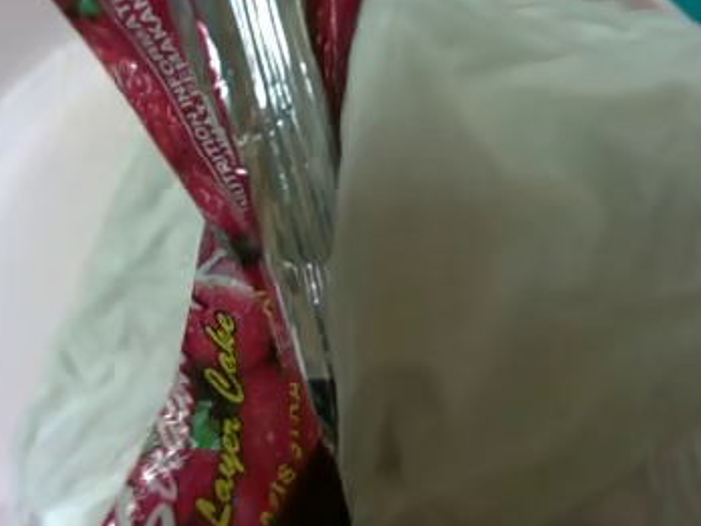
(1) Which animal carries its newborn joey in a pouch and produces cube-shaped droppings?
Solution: The wombat
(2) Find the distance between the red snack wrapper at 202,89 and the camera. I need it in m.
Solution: 0.096
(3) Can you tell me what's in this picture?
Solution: It's a blurry close-up of a red and silver wrapper with yellow "Layer Cake" lettering, next to pale, crumpled, tissue-like material on a whitish surface.
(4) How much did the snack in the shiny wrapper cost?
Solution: I can't tell what it cost, since no price is visible in the photo.
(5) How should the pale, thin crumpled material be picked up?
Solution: Pinch it gently by a raised fold, since it looks thin and could tear.
